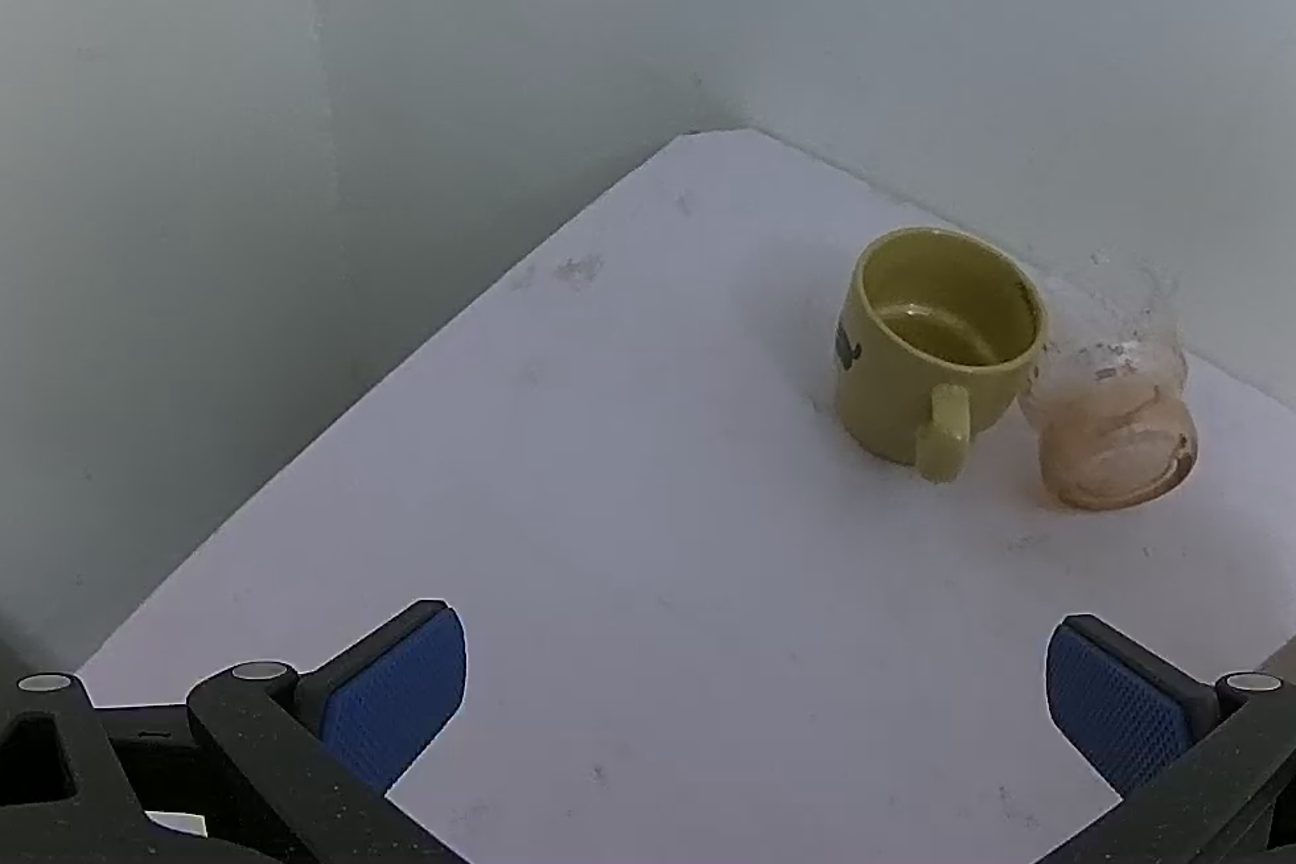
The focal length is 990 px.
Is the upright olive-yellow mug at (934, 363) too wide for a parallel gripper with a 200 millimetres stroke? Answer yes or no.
No.
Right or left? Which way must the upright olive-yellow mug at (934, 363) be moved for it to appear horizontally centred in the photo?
left
